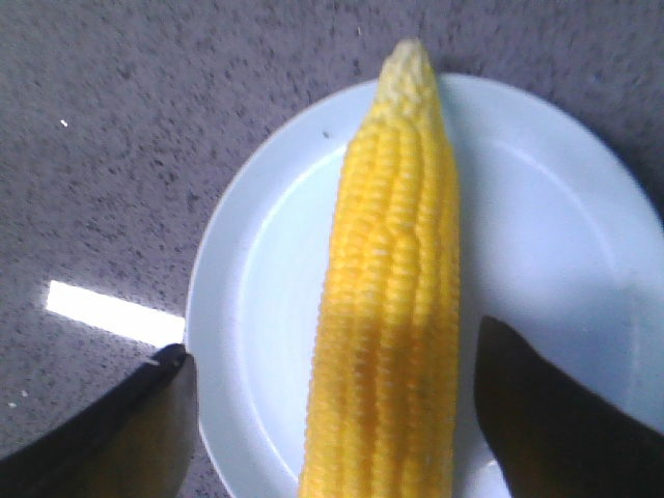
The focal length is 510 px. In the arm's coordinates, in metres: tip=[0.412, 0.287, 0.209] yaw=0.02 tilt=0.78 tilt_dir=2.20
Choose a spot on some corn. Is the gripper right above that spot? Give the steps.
Corn: pixel (381, 409)
Spot straight below the gripper: (410, 374)
Offset right in the image ≈ -0.008 m
Offset up in the image ≈ -0.010 m
Image right, in the arm's axes = (cos(yaw), sin(yaw)) = (cos(0.02), sin(0.02)) = (1.000, 0.020)
Image up, in the arm's axes = (-sin(yaw), cos(yaw)) = (-0.020, 1.000)
Move = offset right × image right + offset up × image up = -0.008 × (1.000, 0.020) + (-0.010) × (-0.020, 1.000) = (-0.008, -0.010) m
New position = tip + move = (0.412, 0.287) + (-0.008, -0.010) = (0.404, 0.277) m
Distance to move = √((-0.008)² + (-0.010)²) = 0.013 m
Lined up (within 0.02 m)? 0.013 < 0.02, so yes
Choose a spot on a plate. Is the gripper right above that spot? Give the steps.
Plate: pixel (563, 239)
Spot straight below the gripper: (410, 374)
Offset right in the image ≈ 0.044 m
Offset up in the image ≈ 0.042 m
Image right, in the arm's axes = (cos(yaw), sin(yaw)) = (cos(0.02), sin(0.02)) = (1.000, 0.020)
Image up, in the arm's axes = (-sin(yaw), cos(yaw)) = (-0.020, 1.000)
Move = offset right × image right + offset up × image up = 0.044 × (1.000, 0.020) + 0.042 × (-0.020, 1.000) = (0.043, 0.043) m
New position = tip + move = (0.412, 0.287) + (0.043, 0.043) = (0.455, 0.330) m
Distance to move = √(0.043² + 0.043²) = 0.061 m
Lined up (within 0.02 m)? 0.061 ≥ 0.02, so no
